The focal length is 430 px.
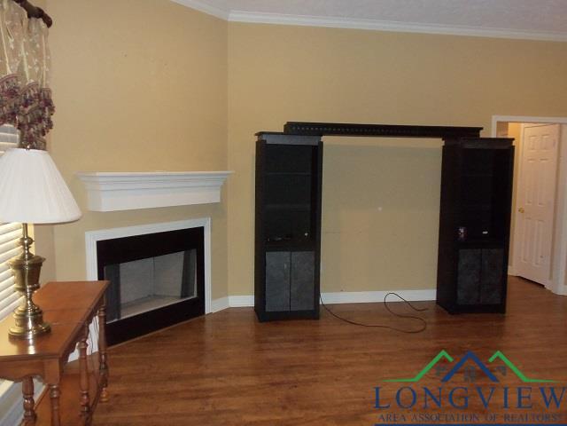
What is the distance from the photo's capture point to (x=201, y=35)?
4035mm

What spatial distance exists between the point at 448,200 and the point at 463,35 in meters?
1.78

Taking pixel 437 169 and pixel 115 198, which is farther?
pixel 437 169

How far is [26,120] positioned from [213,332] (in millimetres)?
2395

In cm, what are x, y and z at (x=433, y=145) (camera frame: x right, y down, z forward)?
(165, -74, 476)

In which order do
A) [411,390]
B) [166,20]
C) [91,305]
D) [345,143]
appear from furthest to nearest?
[345,143] → [166,20] → [411,390] → [91,305]

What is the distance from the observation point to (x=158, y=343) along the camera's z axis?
369 cm

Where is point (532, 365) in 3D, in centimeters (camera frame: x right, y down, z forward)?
(193, 118, 336)

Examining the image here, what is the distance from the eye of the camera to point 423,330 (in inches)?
159

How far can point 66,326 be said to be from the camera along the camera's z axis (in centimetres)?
203

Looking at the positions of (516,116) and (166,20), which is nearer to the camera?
(166,20)

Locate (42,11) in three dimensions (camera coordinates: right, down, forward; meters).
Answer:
(-1.46, -1.22, 2.63)

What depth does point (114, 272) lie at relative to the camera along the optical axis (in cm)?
371

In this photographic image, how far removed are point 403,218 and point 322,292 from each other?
3.98 feet

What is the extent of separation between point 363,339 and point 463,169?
6.79ft

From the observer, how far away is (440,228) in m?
4.73

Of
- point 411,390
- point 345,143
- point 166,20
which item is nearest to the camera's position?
point 411,390

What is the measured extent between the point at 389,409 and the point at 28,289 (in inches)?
85.5

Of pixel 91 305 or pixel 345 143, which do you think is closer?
pixel 91 305

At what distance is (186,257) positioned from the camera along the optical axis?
4258 millimetres

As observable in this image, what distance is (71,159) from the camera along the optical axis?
3.24 m

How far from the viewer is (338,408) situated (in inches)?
108

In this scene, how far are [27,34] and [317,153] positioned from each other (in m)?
2.50
